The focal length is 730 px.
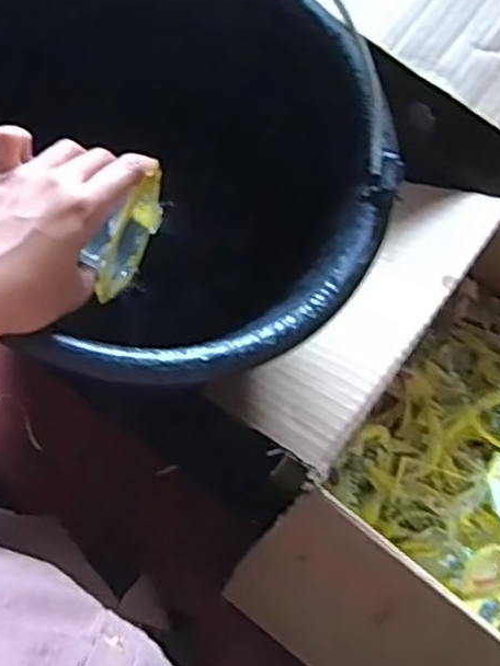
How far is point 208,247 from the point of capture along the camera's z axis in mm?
586

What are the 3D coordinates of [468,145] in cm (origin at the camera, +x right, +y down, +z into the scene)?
(19.4, -17.3, 67.6)

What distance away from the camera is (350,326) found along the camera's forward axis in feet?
1.73

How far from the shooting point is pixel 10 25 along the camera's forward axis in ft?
1.36

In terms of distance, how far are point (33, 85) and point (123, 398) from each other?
0.25 m

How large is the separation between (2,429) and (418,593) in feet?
1.00

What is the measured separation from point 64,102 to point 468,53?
0.987ft

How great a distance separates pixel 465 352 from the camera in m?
0.60

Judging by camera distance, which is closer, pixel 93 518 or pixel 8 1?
pixel 8 1

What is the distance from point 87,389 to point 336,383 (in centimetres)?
19.5

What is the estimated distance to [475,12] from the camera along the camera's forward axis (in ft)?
1.81

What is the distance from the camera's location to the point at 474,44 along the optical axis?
1.789 feet

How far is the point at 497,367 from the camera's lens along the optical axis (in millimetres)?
584

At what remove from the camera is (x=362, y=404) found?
48.9 cm

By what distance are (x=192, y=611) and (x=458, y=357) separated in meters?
0.27

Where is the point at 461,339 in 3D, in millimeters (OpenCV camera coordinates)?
(159, -1, 607)

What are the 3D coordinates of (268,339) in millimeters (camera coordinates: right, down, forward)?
(8, 1, 385)

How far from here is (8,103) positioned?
0.46m

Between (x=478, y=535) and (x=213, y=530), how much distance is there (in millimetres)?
184
